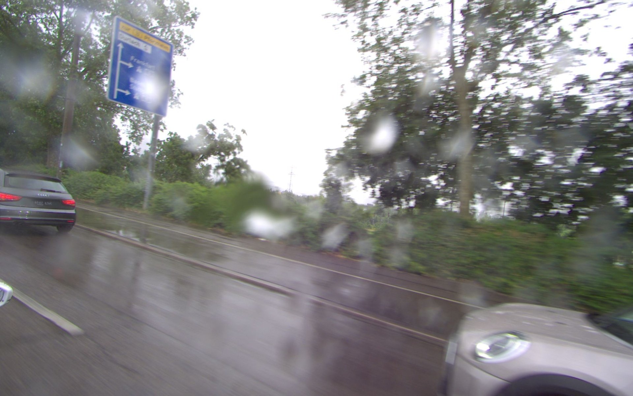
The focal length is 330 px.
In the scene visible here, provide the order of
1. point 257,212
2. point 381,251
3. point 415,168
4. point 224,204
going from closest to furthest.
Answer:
point 381,251, point 415,168, point 257,212, point 224,204

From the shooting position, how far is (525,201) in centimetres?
1081

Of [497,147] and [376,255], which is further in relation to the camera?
[497,147]

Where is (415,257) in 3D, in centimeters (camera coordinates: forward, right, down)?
(895, 268, 134)

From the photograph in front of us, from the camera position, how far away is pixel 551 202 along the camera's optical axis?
9711mm

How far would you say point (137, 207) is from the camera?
1596 cm

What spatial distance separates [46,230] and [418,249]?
29.6 ft

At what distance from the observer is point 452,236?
8.66 meters

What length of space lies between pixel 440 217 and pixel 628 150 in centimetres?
473

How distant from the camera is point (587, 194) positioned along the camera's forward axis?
33.8 feet

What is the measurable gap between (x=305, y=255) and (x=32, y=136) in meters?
22.7

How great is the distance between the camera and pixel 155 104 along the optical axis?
15.1 m

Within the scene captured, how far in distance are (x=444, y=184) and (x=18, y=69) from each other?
2942cm

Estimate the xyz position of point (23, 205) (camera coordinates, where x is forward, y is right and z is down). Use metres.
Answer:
(6.42, -5.81, -0.03)

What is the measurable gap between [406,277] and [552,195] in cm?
624

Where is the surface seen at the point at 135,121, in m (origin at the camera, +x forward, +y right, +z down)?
(25.24, -14.19, -6.38)

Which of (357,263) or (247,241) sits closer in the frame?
(357,263)

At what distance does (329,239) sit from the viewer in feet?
33.8

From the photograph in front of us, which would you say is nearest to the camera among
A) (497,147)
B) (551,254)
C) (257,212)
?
(551,254)

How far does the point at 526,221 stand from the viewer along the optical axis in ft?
33.6

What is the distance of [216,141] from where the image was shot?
2490 centimetres

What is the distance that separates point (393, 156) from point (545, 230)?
15.0 feet
